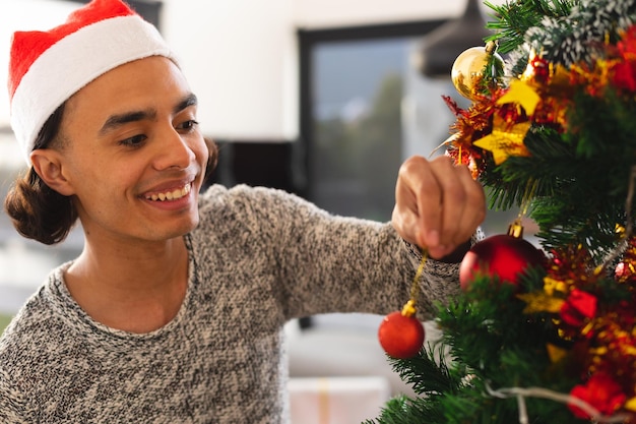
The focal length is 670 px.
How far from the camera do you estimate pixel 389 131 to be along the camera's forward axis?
3.44 meters

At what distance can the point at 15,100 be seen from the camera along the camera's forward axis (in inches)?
41.1

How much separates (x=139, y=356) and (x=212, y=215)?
27cm

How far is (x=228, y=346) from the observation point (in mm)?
1077

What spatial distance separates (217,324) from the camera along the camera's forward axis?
1.08 m

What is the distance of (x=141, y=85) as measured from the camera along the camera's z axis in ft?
3.08

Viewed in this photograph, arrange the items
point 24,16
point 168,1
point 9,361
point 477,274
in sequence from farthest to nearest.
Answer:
1. point 168,1
2. point 24,16
3. point 9,361
4. point 477,274

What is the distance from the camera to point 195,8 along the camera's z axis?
2.75 metres

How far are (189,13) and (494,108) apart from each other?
2.37m

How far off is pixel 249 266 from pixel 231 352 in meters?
0.14

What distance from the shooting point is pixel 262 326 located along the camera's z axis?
1.11 m

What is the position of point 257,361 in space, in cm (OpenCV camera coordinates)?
(-10, 25, 110)

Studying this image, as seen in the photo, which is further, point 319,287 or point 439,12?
point 439,12

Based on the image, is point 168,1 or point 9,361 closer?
point 9,361

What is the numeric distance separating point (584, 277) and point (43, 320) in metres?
0.82

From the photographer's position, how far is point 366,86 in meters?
3.47

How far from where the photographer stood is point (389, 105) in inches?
135

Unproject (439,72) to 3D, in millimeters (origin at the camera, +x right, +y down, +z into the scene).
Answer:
(359, -411, 1971)

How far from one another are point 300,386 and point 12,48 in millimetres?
1264

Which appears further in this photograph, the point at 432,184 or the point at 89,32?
the point at 89,32

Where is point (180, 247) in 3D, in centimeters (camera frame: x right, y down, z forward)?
(-23, 6, 112)

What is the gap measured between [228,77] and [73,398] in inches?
84.7

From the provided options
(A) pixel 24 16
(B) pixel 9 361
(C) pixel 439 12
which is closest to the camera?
(B) pixel 9 361
